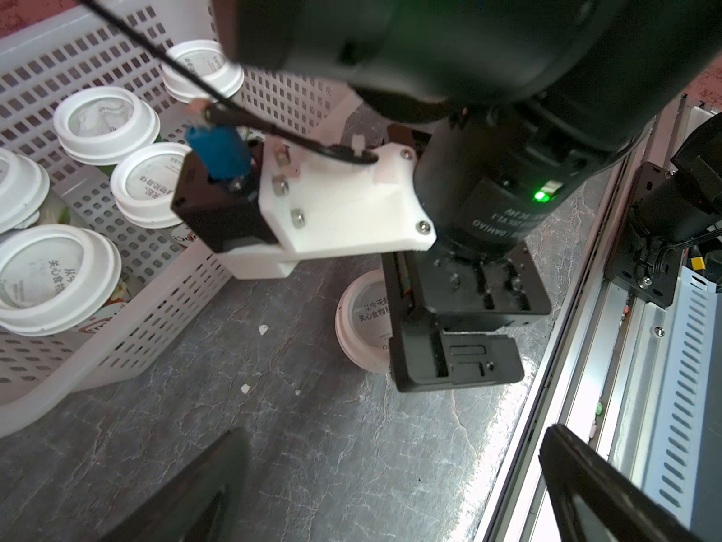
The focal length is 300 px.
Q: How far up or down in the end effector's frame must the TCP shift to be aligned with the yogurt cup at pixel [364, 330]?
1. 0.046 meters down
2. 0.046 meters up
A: 1
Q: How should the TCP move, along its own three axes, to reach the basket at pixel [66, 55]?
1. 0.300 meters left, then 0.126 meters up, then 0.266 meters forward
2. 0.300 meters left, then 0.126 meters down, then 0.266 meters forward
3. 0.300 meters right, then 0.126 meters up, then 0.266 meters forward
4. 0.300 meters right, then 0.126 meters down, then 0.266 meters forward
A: 1
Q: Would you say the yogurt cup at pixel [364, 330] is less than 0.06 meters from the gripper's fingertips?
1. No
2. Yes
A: 1
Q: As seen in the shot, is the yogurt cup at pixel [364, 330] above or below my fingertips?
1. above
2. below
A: 1
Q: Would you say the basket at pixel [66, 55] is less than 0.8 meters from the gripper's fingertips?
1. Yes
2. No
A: 1
